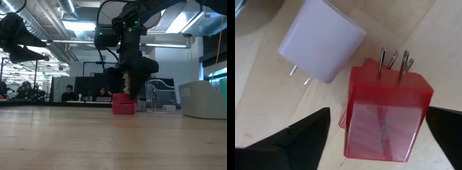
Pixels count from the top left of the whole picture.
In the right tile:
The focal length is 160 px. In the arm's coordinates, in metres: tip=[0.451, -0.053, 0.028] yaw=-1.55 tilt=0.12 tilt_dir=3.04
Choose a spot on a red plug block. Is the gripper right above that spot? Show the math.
Red plug block: pixel (383, 127)
Spot straight below the gripper: (381, 114)
Error right in the picture ≈ 0.000 m
Error up in the picture ≈ 0.004 m
Picture right, in the arm's axes = (cos(yaw), sin(yaw)) = (cos(-1.55), sin(-1.55)) = (0.021, -1.000)
Picture up, in the arm's axes = (-sin(yaw), cos(yaw)) = (1.000, 0.021)
Move = error right * picture right + error up * picture up = 0.000 * (0.021, -1.000) + 0.004 * (1.000, 0.021) = (0.004, 0.000) m
New position = tip + move = (0.451, -0.053) + (0.004, 0.000) = (0.455, -0.053) m
Length of the move = sqrt(0.004^2 + 0.000^2) = 0.004 m
Lined up (within 0.02 m)? 0.004 < 0.02, so yes
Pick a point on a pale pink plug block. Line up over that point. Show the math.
Pale pink plug block: pixel (321, 46)
Spot straight below the gripper: (381, 114)
Error right in the picture ≈ -0.039 m
Error up in the picture ≈ 0.044 m
Picture right, in the arm's axes = (cos(yaw), sin(yaw)) = (cos(-1.55), sin(-1.55)) = (0.021, -1.000)
Picture up, in the arm's axes = (-sin(yaw), cos(yaw)) = (1.000, 0.021)
Move = error right * picture right + error up * picture up = -0.039 * (0.021, -1.000) + 0.044 * (1.000, 0.021) = (0.043, 0.040) m
New position = tip + move = (0.451, -0.053) + (0.043, 0.040) = (0.494, -0.013) m
Length of the move = sqrt(0.043^2 + 0.040^2) = 0.059 m
Lined up already (within 0.02 m)? 0.059 >= 0.02, so no
